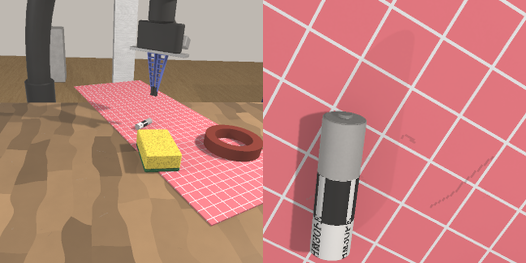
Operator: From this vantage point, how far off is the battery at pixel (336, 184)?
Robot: 17.5 cm
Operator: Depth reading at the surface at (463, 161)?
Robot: 18.8 cm
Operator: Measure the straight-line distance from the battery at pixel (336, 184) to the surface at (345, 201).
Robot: 0.7 cm
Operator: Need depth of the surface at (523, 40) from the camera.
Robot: 17.5 cm
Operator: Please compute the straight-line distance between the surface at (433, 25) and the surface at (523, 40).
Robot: 2.9 cm
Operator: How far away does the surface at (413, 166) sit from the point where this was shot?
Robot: 18.9 cm
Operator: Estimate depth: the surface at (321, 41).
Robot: 17.4 cm
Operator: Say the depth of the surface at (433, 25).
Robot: 17.3 cm
